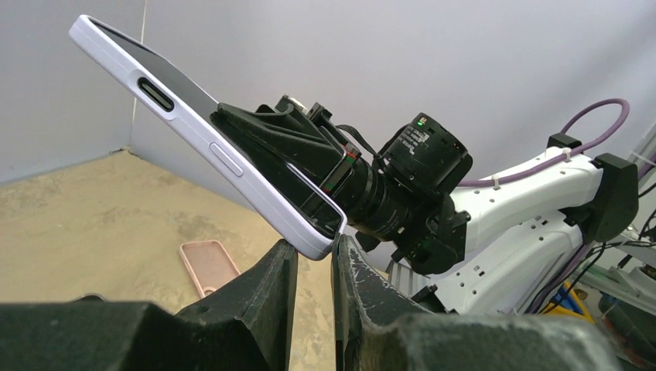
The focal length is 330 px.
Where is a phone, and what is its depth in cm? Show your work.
Pixel: (142, 69)
Opposite edges: (92, 17), (332, 241)
Size in the image = √((332 − 92)² + (241 − 17)²) = 328 px
True size ≈ 13.9 cm
Depth = focal length × true size / size in the image = 330 × 13.9 / 328 = 14.0 cm
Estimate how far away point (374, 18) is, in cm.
61.3
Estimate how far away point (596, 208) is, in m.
0.38
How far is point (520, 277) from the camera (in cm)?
42.1
